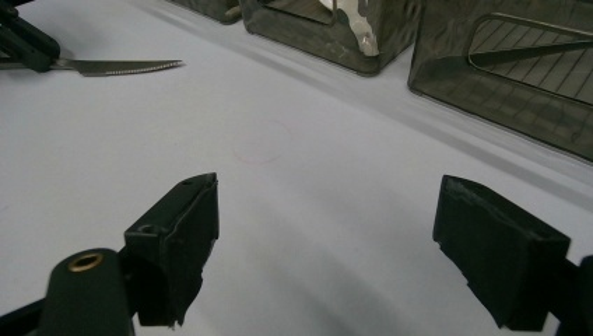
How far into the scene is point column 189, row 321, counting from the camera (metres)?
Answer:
0.131
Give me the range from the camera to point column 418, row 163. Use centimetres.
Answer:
16.8
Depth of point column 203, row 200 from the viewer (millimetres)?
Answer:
81
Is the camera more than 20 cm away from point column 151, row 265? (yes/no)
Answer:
No
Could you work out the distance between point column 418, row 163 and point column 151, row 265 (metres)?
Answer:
0.145
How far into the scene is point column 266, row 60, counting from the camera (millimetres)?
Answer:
257
